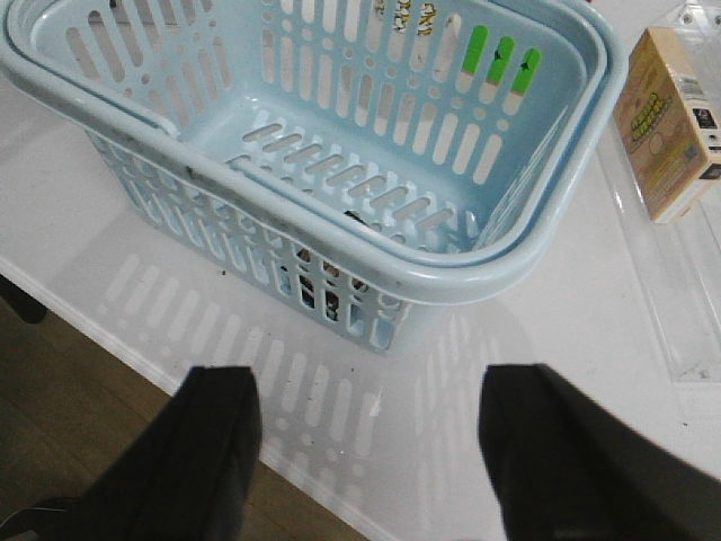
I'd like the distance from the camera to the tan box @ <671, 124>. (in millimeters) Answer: 457
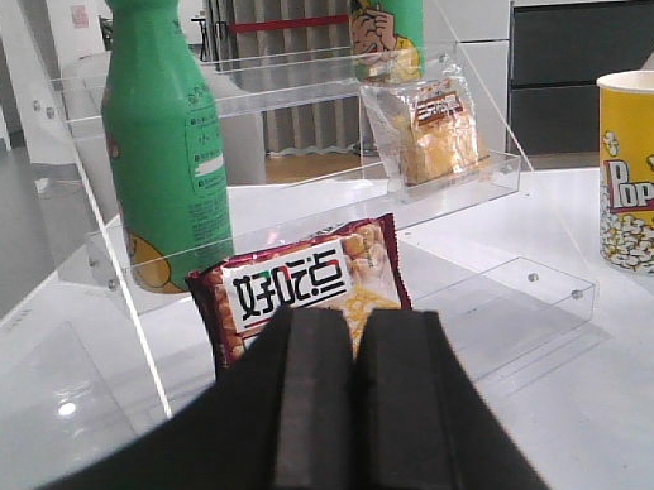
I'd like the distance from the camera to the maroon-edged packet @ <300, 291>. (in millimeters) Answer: 373
